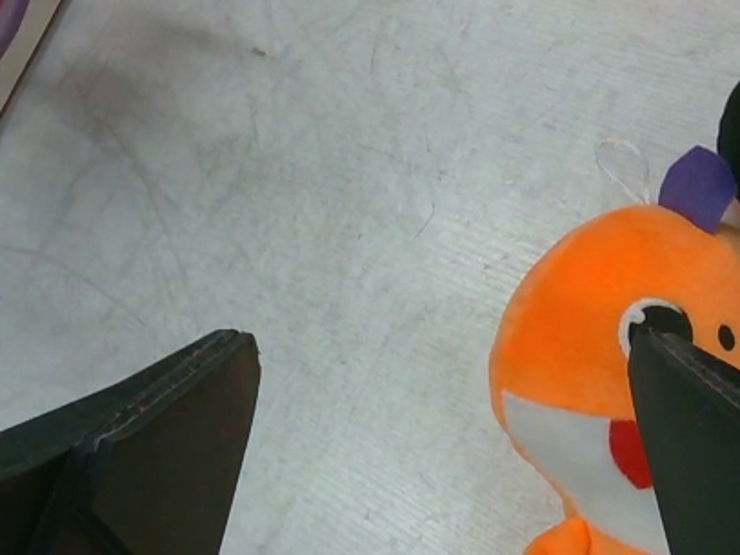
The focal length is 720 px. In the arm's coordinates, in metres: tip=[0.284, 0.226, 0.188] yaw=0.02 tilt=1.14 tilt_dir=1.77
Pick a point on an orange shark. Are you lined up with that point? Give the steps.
Orange shark: pixel (639, 268)
Where the gripper would land if it went straight down: (537, 370)
Error right in the picture ≈ 0.034 m
Error up in the picture ≈ 0.033 m
Picture right, in the arm's axes = (cos(yaw), sin(yaw)) = (cos(0.02), sin(0.02)) = (1.000, 0.020)
Picture up, in the arm's axes = (-sin(yaw), cos(yaw)) = (-0.020, 1.000)
Move = error right * picture right + error up * picture up = 0.034 * (1.000, 0.020) + 0.033 * (-0.020, 1.000) = (0.033, 0.034) m
New position = tip + move = (0.284, 0.226) + (0.033, 0.034) = (0.317, 0.260) m
Length of the move = sqrt(0.033^2 + 0.034^2) = 0.047 m
Lined up (within 0.02 m)? 0.047 >= 0.02, so no
